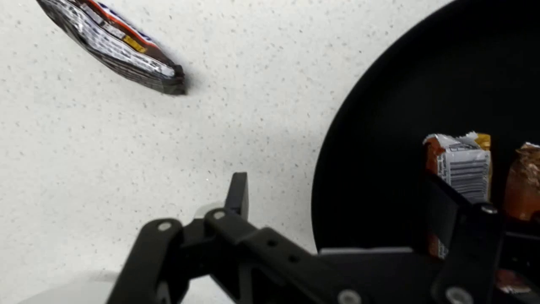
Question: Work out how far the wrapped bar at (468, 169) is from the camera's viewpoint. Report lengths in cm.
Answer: 22.1 centimeters.

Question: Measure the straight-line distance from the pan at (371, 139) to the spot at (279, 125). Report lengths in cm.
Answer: 7.6 centimeters.

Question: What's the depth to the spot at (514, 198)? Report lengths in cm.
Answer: 23.2 centimeters.

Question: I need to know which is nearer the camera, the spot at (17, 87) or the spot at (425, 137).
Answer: The spot at (425, 137).

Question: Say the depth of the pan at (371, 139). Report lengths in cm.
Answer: 24.7 centimeters.

